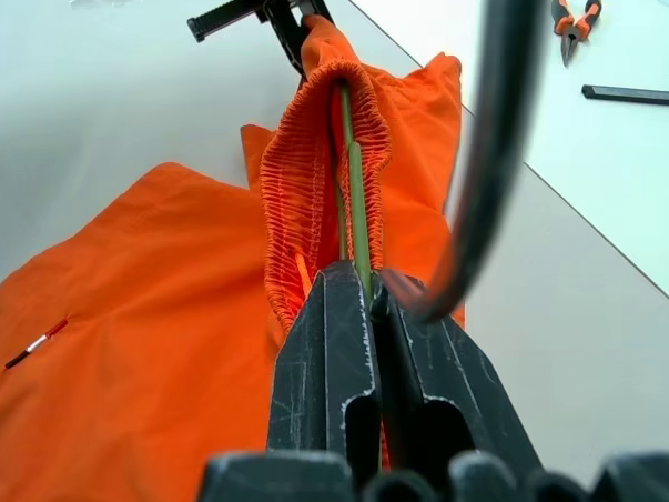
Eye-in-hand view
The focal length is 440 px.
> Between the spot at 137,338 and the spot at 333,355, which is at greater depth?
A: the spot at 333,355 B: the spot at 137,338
B
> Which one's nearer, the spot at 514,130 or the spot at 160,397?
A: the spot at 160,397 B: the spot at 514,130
B
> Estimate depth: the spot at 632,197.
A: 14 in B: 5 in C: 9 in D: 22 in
A
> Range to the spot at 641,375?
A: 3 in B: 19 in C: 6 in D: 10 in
D
